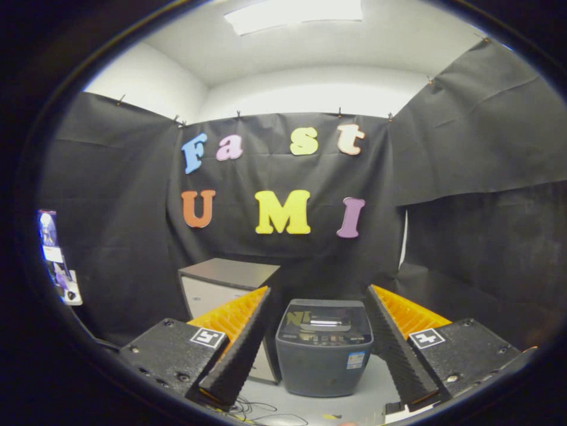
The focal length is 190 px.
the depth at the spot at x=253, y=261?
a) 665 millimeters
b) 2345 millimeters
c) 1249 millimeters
c
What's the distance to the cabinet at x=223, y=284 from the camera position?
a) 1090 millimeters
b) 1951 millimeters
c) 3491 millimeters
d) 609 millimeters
d
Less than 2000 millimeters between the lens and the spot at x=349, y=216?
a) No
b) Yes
b
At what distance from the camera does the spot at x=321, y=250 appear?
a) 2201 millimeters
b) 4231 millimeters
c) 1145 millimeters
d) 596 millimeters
c
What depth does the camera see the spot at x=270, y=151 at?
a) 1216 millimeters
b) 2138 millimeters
a
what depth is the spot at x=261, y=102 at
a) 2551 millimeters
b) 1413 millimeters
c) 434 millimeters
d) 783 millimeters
b
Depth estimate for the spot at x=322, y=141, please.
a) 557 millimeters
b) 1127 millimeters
b
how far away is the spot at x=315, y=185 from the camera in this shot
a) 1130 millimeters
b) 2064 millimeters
a
